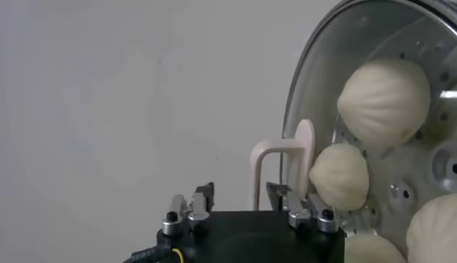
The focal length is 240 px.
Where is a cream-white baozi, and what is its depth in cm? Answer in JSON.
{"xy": [338, 173], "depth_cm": 25.3}
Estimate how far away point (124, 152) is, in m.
0.57
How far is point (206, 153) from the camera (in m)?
0.58
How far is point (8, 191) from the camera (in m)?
0.58
